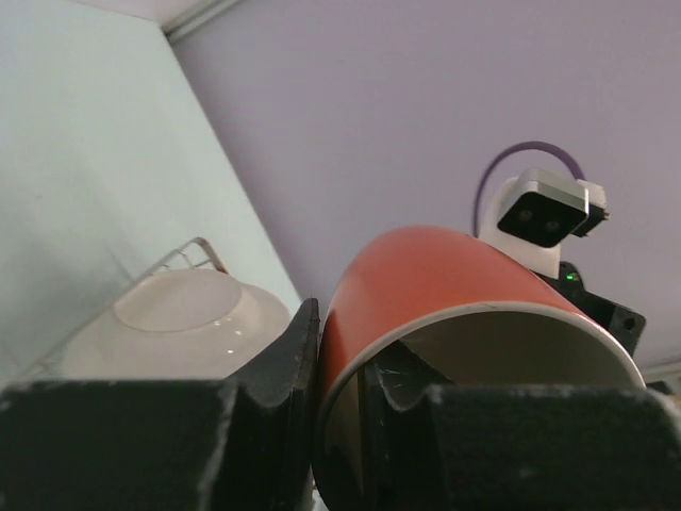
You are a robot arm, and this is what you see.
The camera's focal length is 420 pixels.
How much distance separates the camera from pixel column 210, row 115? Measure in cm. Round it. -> About 86 cm.
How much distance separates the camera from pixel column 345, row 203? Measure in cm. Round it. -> About 89 cm.
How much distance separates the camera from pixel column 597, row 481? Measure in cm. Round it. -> About 3 cm.
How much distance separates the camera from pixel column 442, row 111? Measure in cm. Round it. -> About 78 cm.
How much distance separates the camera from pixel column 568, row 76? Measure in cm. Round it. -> About 72 cm.
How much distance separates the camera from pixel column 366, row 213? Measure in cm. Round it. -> About 89 cm.
